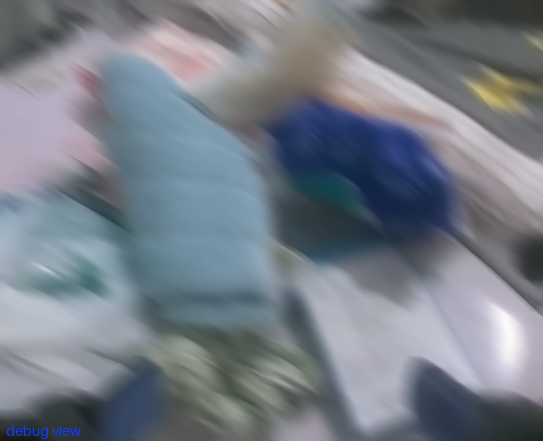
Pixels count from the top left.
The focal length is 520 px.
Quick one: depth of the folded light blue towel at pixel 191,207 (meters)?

0.265

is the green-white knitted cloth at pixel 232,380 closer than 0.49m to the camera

Yes.

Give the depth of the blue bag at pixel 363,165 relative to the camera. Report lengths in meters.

0.297

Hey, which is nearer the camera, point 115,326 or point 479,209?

point 115,326

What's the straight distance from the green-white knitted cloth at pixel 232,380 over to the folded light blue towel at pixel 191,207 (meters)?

0.091

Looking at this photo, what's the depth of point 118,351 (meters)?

0.233

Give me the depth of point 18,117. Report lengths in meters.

0.496

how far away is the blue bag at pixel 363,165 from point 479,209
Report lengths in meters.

0.099

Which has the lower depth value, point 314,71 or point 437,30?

point 314,71

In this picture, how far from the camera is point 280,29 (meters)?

0.320

